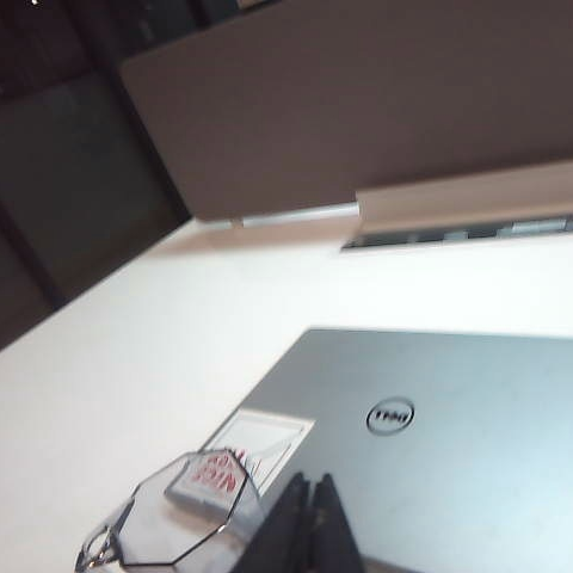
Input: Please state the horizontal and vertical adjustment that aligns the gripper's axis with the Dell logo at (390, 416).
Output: 0.025m right and 0.238m down.
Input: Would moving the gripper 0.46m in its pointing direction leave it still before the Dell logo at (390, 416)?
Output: No.
